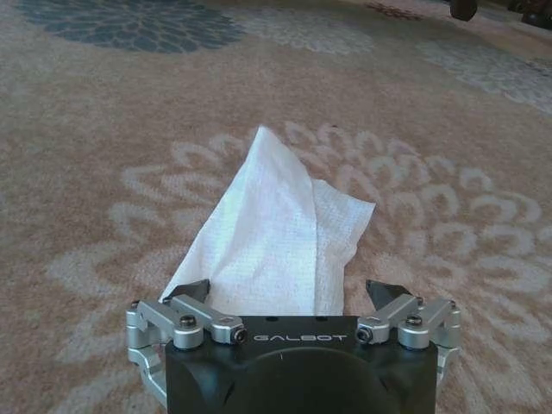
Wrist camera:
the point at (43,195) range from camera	248 millimeters
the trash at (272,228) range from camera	247 millimeters
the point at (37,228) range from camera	226 millimeters
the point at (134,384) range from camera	166 millimeters
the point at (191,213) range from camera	261 millimeters
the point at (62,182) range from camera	262 millimeters
